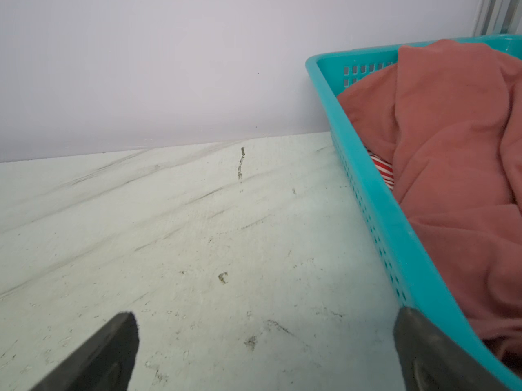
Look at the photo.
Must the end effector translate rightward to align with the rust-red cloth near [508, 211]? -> Yes
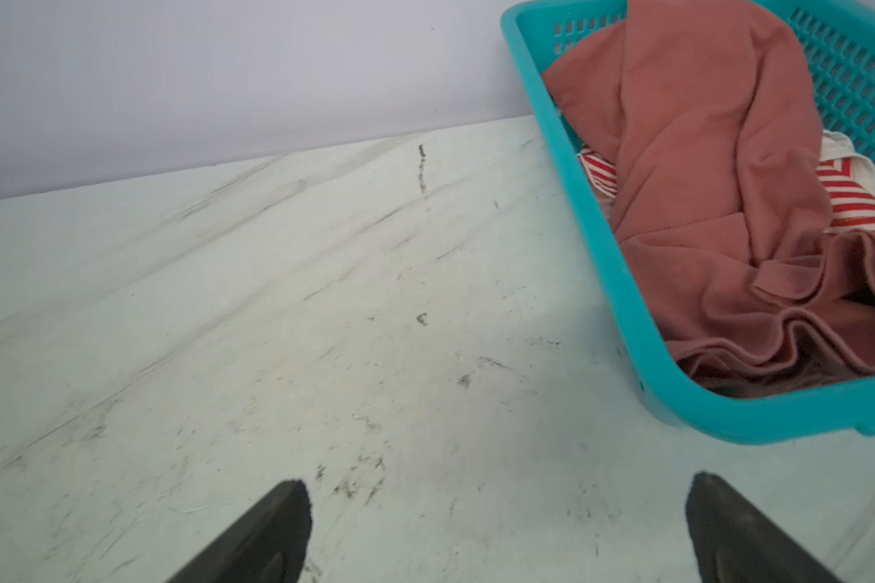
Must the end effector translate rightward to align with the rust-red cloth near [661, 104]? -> Yes
